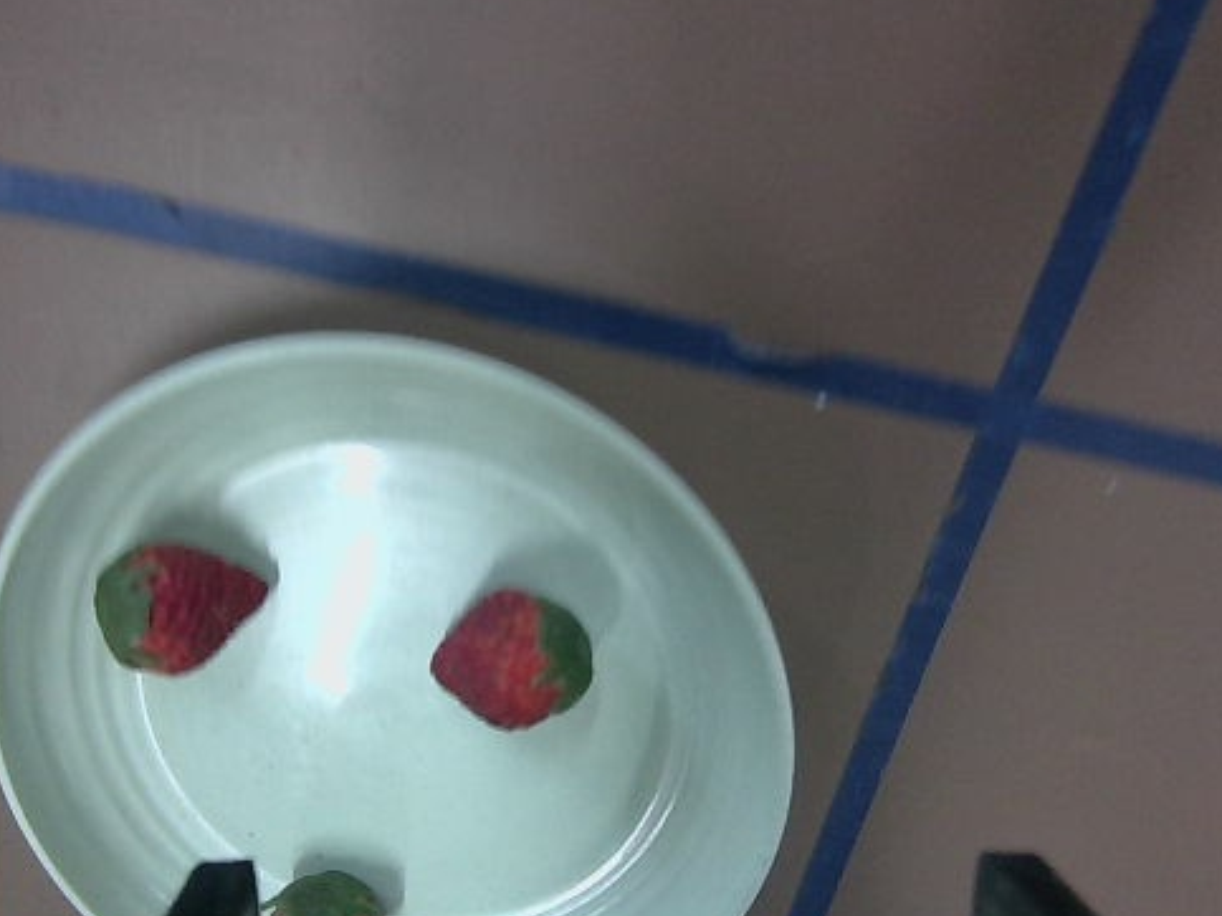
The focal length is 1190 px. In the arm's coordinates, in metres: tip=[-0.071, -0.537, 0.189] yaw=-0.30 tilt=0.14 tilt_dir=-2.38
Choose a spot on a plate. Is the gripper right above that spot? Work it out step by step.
Plate: at (562, 866)
Where the gripper would land: (625, 579)
Offset right in the picture ~ -0.016 m
Offset up in the picture ~ -0.086 m
Picture right, in the arm's axes = (cos(yaw), sin(yaw)) = (cos(-0.30), sin(-0.30)) = (0.955, -0.296)
Picture up, in the arm's axes = (-sin(yaw), cos(yaw)) = (0.296, 0.955)
Move = offset right * picture right + offset up * picture up = -0.016 * (0.955, -0.296) + (-0.086) * (0.296, 0.955) = (-0.041, -0.077) m
New position = tip + move = (-0.071, -0.537) + (-0.041, -0.077) = (-0.112, -0.614) m
Length of the move = sqrt((-0.041)**2 + (-0.077)**2) = 0.087 m
Lined up (within 0.02 m)? 0.087 >= 0.02, so no
